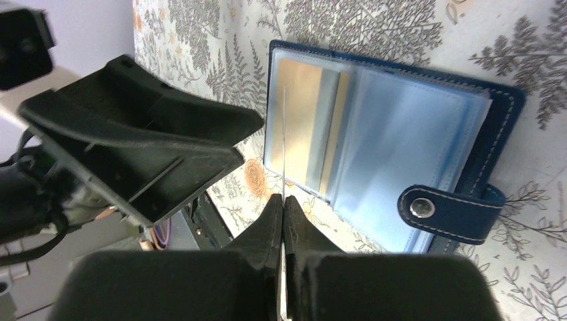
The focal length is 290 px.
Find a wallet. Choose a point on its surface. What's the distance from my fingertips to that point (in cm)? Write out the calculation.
Where the fingertips would meet: at (284, 199), depth ≈ 14.9 cm
Wallet: at (388, 130), depth ≈ 15.3 cm
Ahead = object depth − fingertip depth = 15.3 − 14.9 = 0.4 cm
Right of the fingertips ≈ 5.5 cm
Down from the fingertips ≈ -3.6 cm
Straight-line distance = √(ahead² + right² + down²) = √(0.4² + 5.5² + (-3.6)²) = 6.6 cm
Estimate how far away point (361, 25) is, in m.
0.165
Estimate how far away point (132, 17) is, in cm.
57.4
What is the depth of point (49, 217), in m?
0.225
